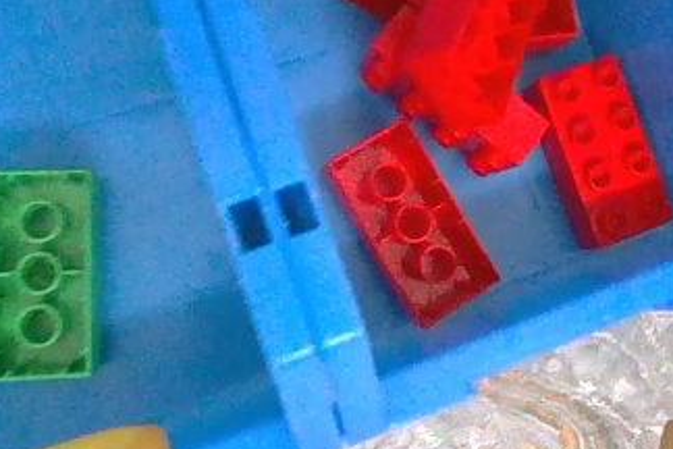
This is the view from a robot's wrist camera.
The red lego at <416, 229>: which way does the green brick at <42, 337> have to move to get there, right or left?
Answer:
Right
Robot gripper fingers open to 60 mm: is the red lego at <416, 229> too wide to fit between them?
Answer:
No
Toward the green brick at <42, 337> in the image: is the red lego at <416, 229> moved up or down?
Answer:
Down
